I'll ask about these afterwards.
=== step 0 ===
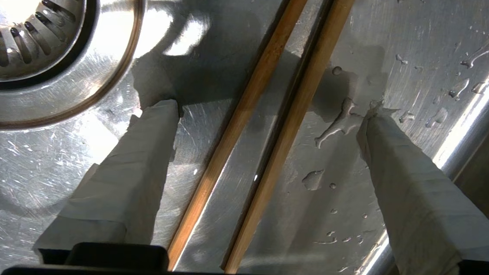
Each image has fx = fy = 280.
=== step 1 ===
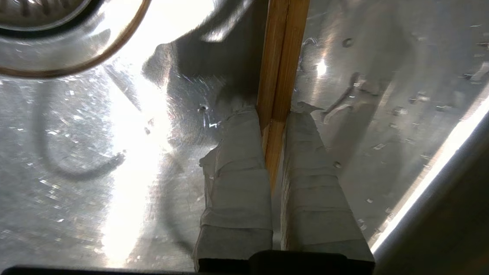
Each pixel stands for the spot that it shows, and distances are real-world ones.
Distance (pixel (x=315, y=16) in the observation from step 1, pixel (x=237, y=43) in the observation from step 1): 3.9 centimetres.
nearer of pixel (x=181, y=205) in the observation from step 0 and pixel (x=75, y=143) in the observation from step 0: Pixel (x=75, y=143) in the observation from step 0.
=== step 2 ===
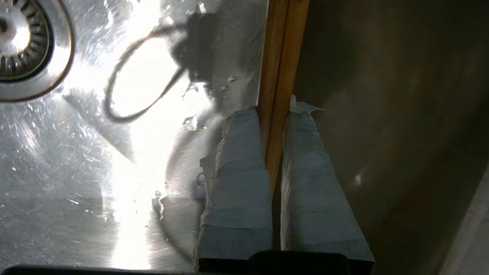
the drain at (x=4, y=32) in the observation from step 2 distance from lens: 23.1 centimetres.
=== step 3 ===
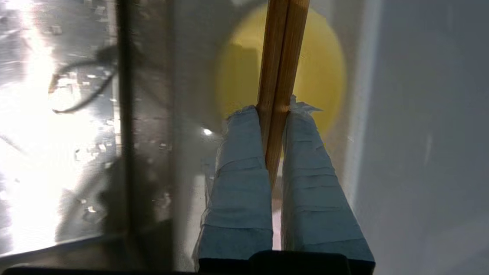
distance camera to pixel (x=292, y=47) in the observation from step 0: 13.0 centimetres.
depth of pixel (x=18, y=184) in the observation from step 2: 27.4 centimetres.
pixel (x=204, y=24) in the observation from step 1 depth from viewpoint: 12.8 centimetres.
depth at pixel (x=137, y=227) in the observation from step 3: 42.6 centimetres.
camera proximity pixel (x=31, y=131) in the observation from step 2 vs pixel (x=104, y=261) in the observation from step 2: Pixel (x=31, y=131) in the observation from step 2.
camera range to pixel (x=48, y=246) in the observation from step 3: 39.7 centimetres.
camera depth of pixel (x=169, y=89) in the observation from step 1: 14.1 centimetres.
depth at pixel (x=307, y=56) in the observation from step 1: 13.9 centimetres.
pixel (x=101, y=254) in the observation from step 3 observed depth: 41.8 centimetres.
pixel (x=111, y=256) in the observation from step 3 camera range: 41.9 centimetres.
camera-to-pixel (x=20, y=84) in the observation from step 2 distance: 24.6 centimetres.
